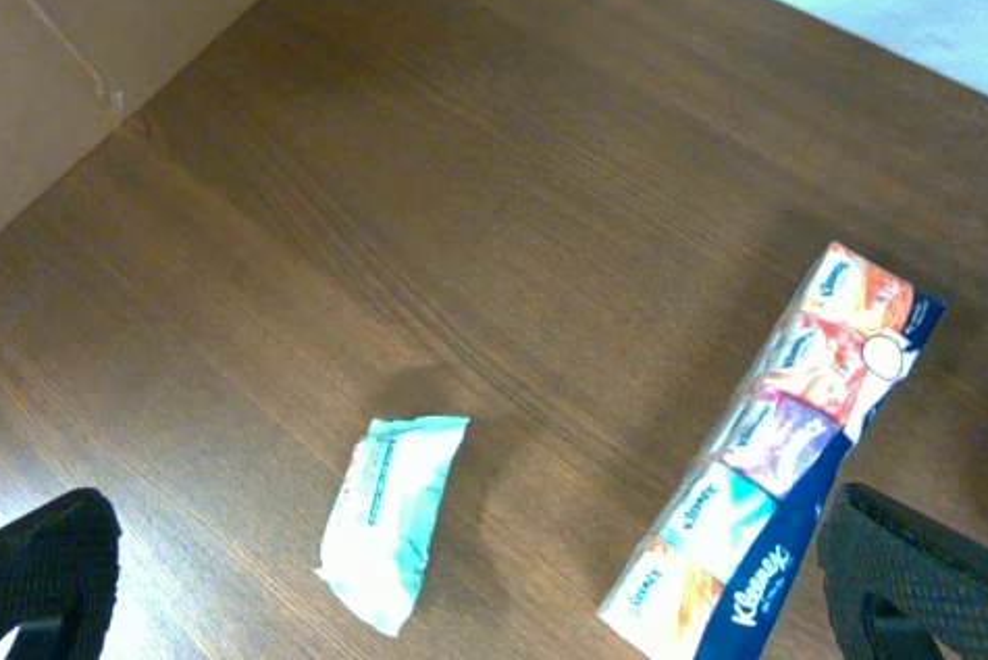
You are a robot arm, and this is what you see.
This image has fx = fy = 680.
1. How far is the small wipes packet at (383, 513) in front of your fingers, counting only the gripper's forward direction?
Approx. 220 millimeters.
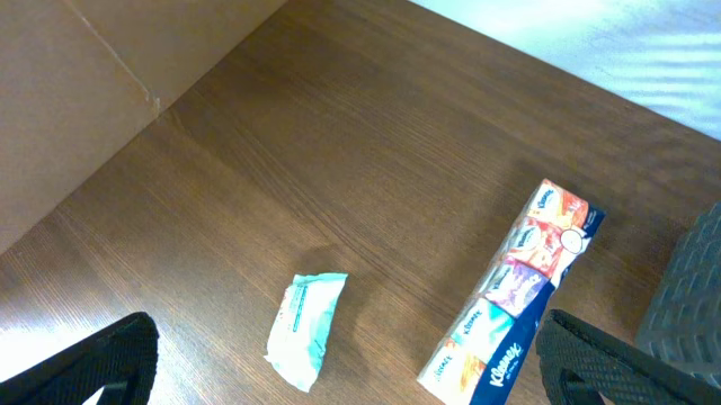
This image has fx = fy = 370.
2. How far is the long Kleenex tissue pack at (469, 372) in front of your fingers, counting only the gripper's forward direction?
Approx. 170 millimeters.
